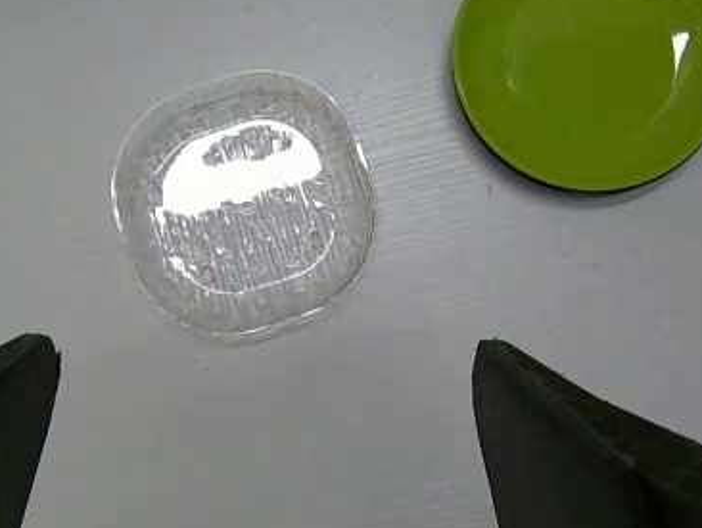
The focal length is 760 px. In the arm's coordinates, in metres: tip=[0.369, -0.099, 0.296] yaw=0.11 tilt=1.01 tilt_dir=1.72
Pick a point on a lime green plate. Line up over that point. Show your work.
Lime green plate: pixel (593, 33)
Spot straight below the gripper: (310, 361)
Gap right in the image ≈ 0.160 m
Gap up in the image ≈ 0.184 m
Image right, in the arm's axes = (cos(yaw), sin(yaw)) = (cos(0.11), sin(0.11)) = (0.994, 0.110)
Image up, in the arm's axes = (-sin(yaw), cos(yaw)) = (-0.110, 0.994)
Move = gap right × image right + gap up × image up = 0.160 × (0.994, 0.110) + 0.184 × (-0.110, 0.994) = (0.139, 0.200) m
Goal = tip + move = (0.369, -0.099) + (0.139, 0.200) = (0.508, 0.101) m
Distance to move = √(0.139² + 0.200²) = 0.244 m
Lined up to begin with (within 0.02 m)? 0.244 ≥ 0.02, so no
